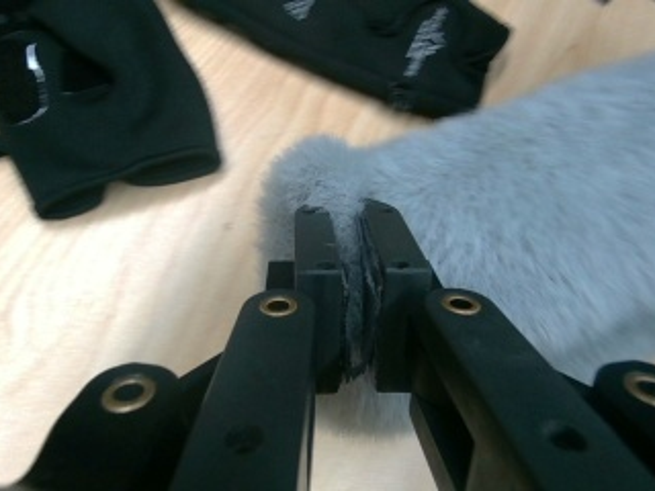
1. camera to the point at (146,185) distance pls
(A) 20 centimetres
(B) 13 centimetres
(C) 31 centimetres
A
2. If you measured straight from the point at (95,162) to the point at (410,244) with a ruler, what would you get?
(A) 15 centimetres
(B) 31 centimetres
A
3. Tell me if the point at (580,471) is farther away than the point at (410,244).
(A) Yes
(B) No
B
